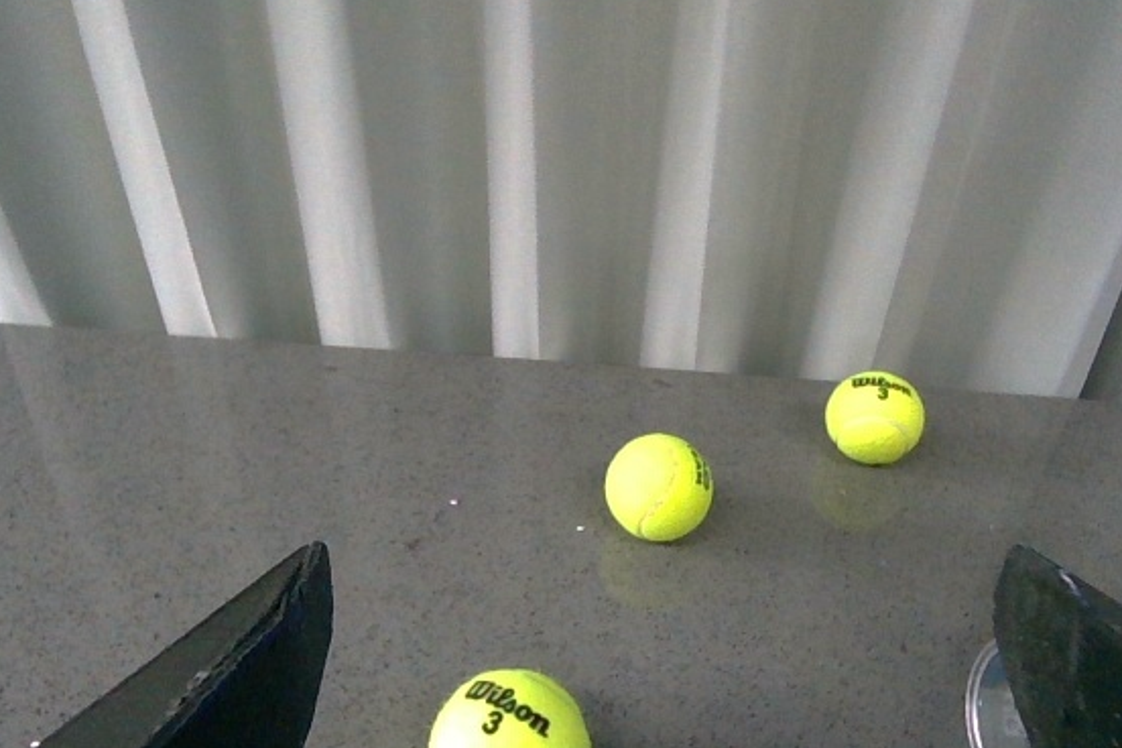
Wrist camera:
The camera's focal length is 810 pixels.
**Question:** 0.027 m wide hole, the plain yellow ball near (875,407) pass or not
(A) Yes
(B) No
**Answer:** (B) No

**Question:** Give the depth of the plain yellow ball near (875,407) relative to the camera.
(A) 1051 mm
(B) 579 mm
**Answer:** (B) 579 mm

